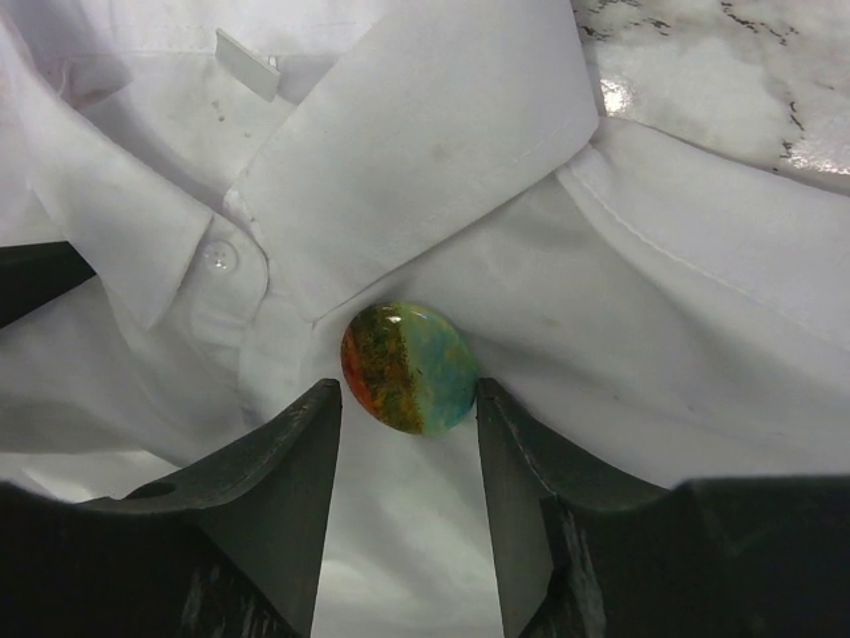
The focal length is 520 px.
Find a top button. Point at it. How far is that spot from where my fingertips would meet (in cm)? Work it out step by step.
Where the fingertips would meet: pixel (407, 391), depth ≈ 14.9 cm
Top button: pixel (219, 253), depth ≈ 17.3 cm
Forward = object depth − fingertip depth = 17.3 − 14.9 = 2.4 cm
Right of the fingertips ≈ -6.4 cm
Down from the fingertips ≈ -4.3 cm
Total distance = √(forward² + right² + down²) = √(2.4² + (-6.4)² + (-4.3)²) = 8.1 cm
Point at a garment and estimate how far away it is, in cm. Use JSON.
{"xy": [647, 285], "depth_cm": 12.2}
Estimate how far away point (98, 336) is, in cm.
19.1
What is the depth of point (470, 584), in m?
0.180
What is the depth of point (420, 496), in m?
0.178
